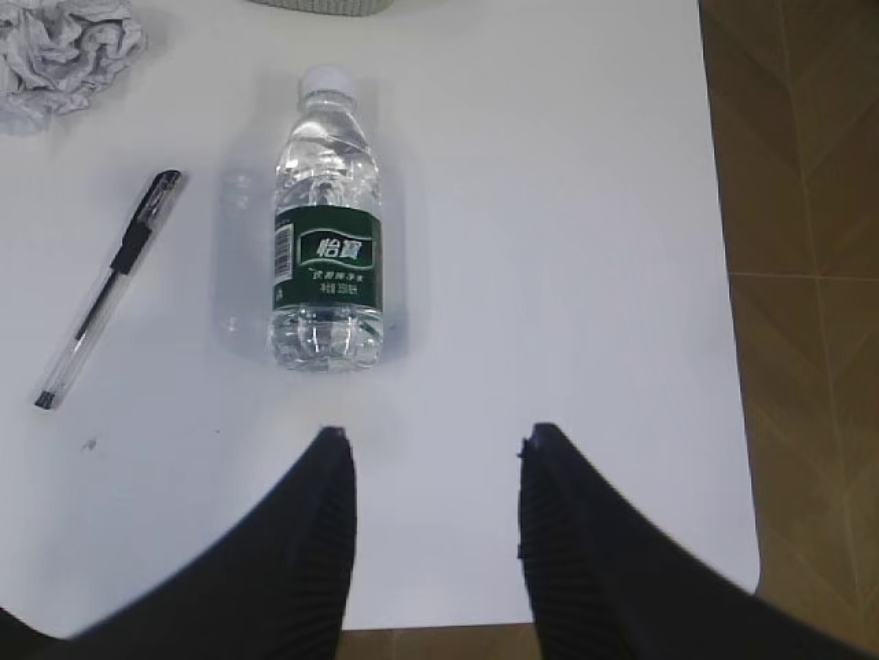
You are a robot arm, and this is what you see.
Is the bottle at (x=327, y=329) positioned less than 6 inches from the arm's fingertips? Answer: no
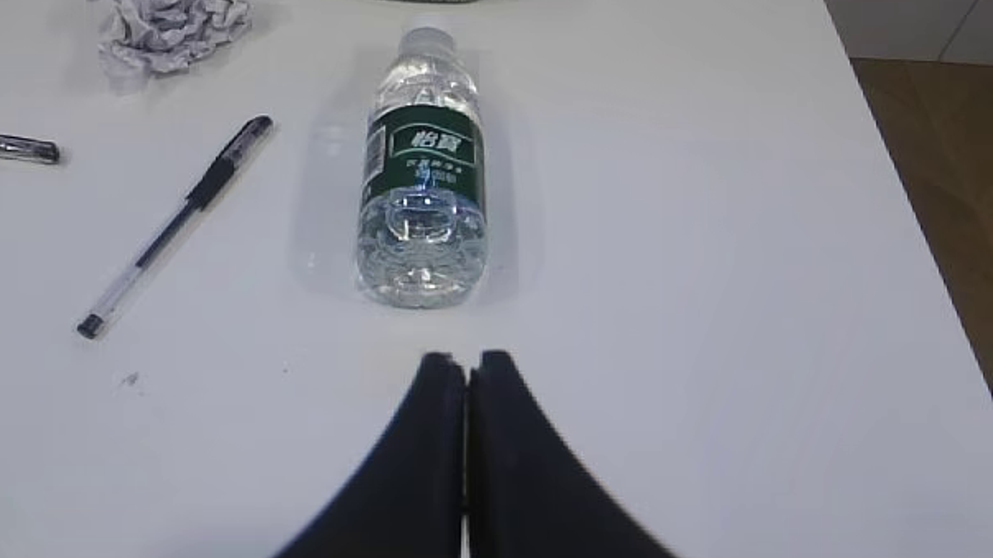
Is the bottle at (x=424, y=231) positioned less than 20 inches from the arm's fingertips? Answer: yes
